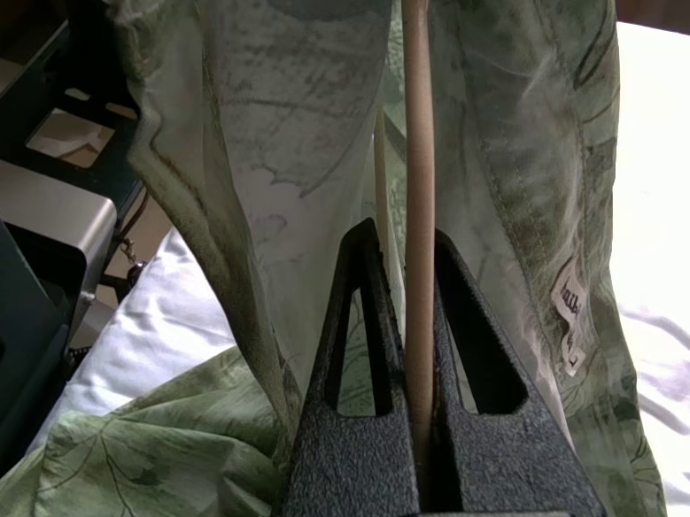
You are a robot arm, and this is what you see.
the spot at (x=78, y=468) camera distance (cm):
34.1
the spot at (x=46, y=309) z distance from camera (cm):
41.5
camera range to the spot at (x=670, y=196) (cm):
48.5
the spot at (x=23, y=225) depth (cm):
45.2
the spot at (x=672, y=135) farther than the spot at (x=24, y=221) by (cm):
7.1
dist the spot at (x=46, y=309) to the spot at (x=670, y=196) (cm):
51.2
